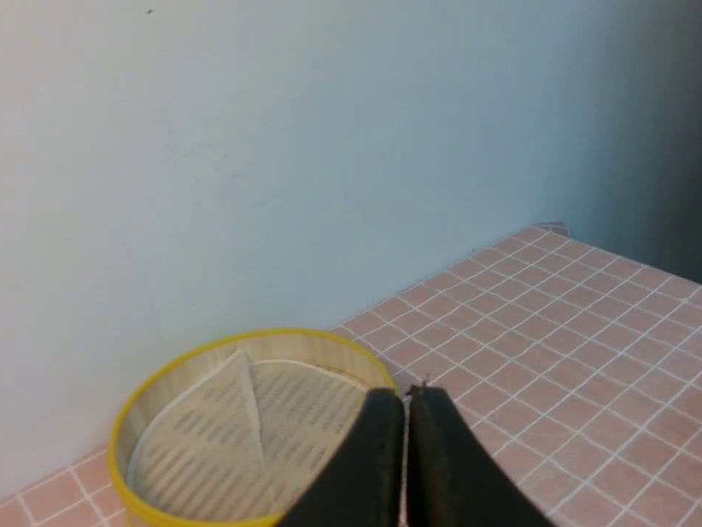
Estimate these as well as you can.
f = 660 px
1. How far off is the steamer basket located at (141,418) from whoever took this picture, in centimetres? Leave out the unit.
63.1
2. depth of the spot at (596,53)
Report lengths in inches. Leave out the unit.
37.4
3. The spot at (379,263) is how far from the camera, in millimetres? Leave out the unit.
846
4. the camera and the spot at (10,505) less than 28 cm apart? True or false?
false
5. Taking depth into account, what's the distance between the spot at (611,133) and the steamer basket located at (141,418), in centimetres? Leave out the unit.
82.4
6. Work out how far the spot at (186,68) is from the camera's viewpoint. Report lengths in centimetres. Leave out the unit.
59.9
